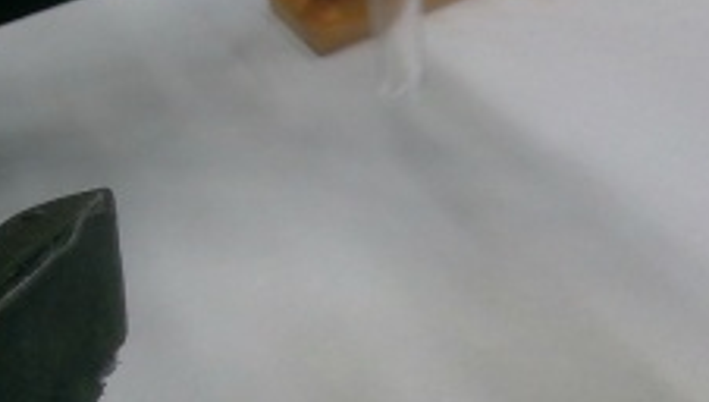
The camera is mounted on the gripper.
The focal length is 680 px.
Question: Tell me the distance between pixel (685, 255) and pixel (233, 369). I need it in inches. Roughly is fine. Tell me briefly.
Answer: Between pixel (685, 255) and pixel (233, 369), the distance is 7 inches.

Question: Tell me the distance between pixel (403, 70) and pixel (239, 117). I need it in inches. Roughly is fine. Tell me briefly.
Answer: Between pixel (403, 70) and pixel (239, 117), the distance is 3 inches.

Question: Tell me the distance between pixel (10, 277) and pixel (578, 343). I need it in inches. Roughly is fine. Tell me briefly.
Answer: Between pixel (10, 277) and pixel (578, 343), the distance is 8 inches.

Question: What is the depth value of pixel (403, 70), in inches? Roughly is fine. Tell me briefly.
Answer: Along the camera's viewing axis, pixel (403, 70) is 13 inches out.

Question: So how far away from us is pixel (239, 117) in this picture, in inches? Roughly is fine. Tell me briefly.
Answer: The estimated depth of pixel (239, 117) from the camera is 14 inches.

